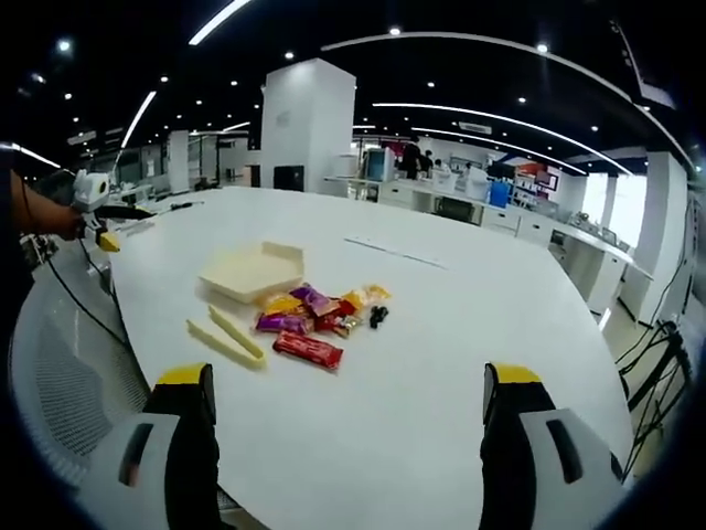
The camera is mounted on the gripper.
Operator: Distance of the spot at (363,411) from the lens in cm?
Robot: 20
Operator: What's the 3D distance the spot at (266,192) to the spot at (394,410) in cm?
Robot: 154
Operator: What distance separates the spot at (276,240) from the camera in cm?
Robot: 63
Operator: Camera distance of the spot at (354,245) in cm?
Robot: 62
